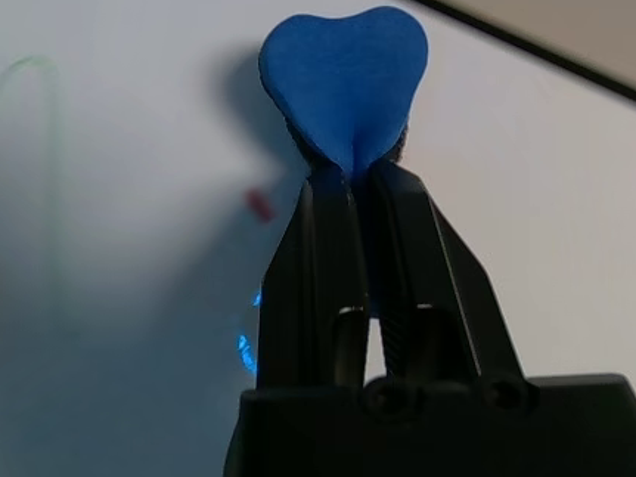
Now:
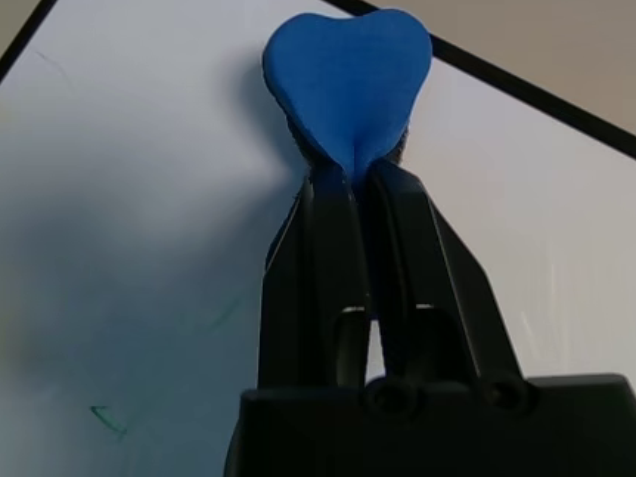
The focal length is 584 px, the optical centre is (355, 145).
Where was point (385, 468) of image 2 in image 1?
on the gripper
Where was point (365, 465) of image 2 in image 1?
on the gripper
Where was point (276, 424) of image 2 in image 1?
on the gripper
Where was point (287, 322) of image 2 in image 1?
on the gripper
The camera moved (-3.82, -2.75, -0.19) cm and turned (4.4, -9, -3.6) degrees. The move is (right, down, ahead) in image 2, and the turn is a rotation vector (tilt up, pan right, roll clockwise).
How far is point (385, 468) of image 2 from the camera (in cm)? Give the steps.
Same point in image 1: it moves with the camera, so can't triangulate
Depth by eye ≈ 6.0 cm
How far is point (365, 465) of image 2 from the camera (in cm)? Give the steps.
Same point in image 1: it moves with the camera, so can't triangulate
Depth by eye ≈ 6.0 cm
